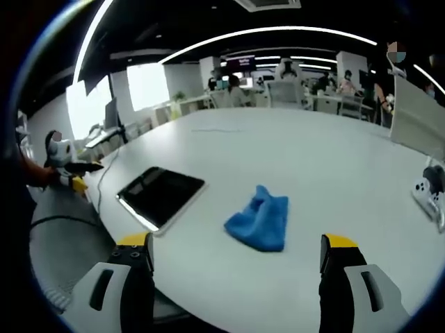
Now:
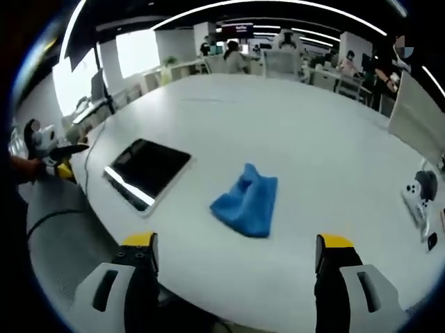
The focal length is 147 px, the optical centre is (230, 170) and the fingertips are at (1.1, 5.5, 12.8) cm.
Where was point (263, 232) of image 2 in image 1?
[277, 246]
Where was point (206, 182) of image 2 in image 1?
[220, 204]
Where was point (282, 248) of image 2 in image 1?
[295, 260]
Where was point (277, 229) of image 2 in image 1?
[290, 243]
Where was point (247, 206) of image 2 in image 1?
[260, 223]
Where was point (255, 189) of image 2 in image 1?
[267, 208]
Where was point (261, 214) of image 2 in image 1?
[274, 230]
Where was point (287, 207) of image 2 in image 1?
[299, 222]
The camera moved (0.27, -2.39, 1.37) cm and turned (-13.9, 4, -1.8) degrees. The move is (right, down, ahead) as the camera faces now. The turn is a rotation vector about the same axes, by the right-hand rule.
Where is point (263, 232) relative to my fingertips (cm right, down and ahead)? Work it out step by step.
In image 1: (277, 246)
Lens distortion: too large to triangulate
Estimated depth ≈ 18.1 cm
Right of the camera ≈ 4.5 cm
Down from the camera ≈ 8.3 cm
From the fingertips = (right, down, depth) − fingertips = (4.5, 8.3, 18.1) − (1.1, 5.5, 12.8) = (3.4, 2.8, 5.3) cm
Is that point where the fingertips would close? no
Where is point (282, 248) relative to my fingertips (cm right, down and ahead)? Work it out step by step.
In image 1: (295, 260)
Lens distortion: too large to triangulate
Estimated depth ≈ 17.3 cm
Right of the camera ≈ 7.2 cm
Down from the camera ≈ 10.8 cm
From the fingertips = (right, down, depth) − fingertips = (7.2, 10.8, 17.3) − (1.1, 5.5, 12.8) = (6.1, 5.3, 4.5) cm
Is that point where the fingertips would close? no
